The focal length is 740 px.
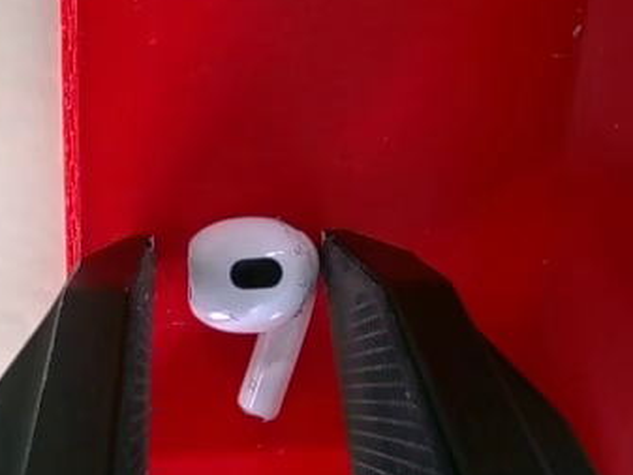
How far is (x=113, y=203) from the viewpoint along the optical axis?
4.15 inches

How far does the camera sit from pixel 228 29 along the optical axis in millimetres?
97

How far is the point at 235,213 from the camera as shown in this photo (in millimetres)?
107

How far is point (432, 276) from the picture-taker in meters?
0.081

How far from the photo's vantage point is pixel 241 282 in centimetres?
9.5

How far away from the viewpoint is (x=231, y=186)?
10.6 centimetres

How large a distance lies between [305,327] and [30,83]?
5.2 cm

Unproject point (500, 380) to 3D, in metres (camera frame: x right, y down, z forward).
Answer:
(0.016, 0.012, 0.069)

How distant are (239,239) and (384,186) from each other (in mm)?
26

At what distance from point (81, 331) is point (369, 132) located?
2.09 inches

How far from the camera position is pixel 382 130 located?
0.106 metres

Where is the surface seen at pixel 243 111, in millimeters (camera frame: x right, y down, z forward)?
(-10, -17, 102)

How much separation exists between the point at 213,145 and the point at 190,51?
0.044 ft

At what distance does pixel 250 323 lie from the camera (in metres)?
0.097

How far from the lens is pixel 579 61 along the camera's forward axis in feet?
0.350

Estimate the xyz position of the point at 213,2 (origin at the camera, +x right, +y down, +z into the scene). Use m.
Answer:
(-0.014, -0.031, 0.096)
